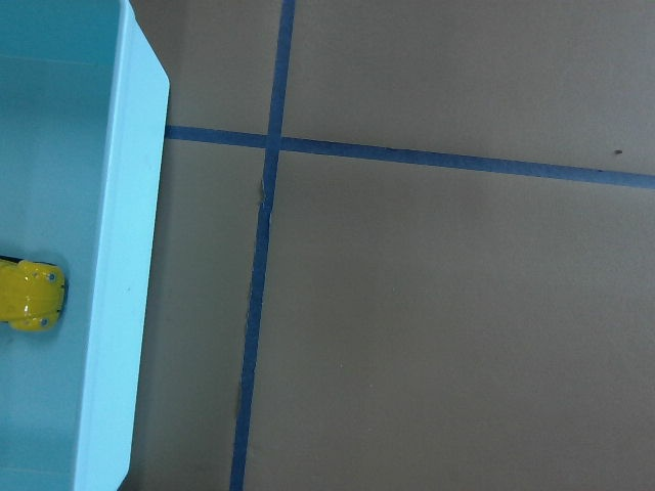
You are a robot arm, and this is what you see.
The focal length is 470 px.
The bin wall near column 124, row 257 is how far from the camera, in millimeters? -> About 290mm from the camera.
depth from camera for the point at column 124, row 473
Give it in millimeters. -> 334mm from the camera.
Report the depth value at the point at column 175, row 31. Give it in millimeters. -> I'd estimate 356mm.
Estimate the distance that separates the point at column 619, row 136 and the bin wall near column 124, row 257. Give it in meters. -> 0.36m
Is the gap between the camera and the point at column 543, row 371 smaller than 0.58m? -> Yes.
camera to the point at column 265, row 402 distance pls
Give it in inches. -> Its depth is about 14in.
